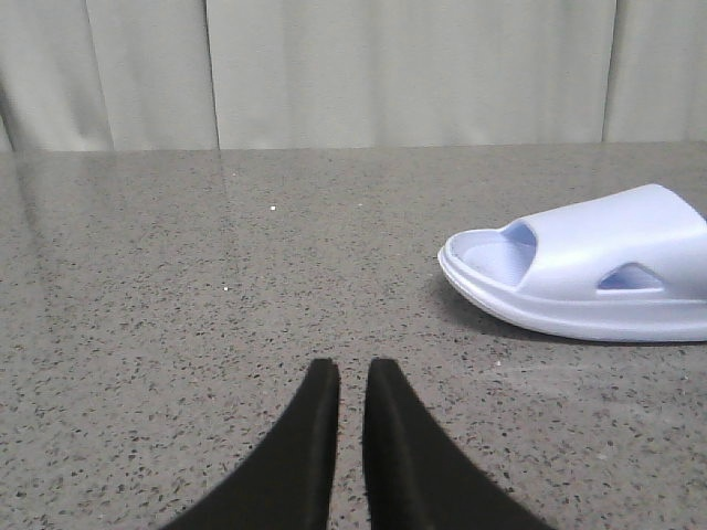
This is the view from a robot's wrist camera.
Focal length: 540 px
Would you say the slipper near [597, 265] is left or right of the gripper?
Answer:
From the hand's current position, the slipper near [597, 265] is to the right.
How much farther forward along the gripper's axis is the slipper near [597, 265] than the fingertips? Use inches.
Answer:
Measured along the approach axis, the fingertips are short of the slipper near [597, 265] by 5.7 in.
